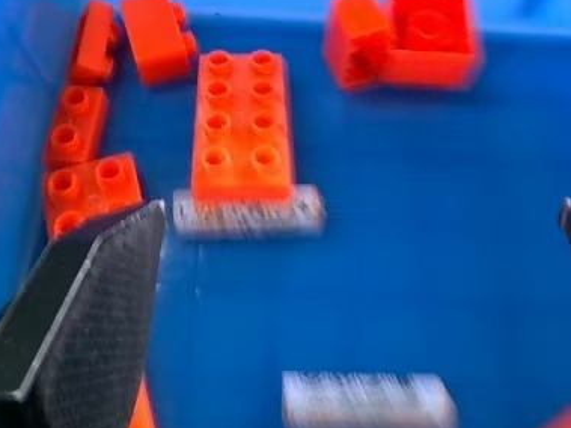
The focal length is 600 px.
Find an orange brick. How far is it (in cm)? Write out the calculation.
Pixel: (241, 124)
Edges: (195, 130), (289, 127)
Apparent size = √((289 - 195)² + (130 - 127)²) = 94 px
Actual size ≈ 3.1 cm
Depth = focal length × actual size / apparent size = 600 × 3.1 / 94 = 19.8 cm
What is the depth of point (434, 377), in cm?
17.3
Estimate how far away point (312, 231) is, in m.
0.194
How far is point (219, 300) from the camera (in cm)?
18.4
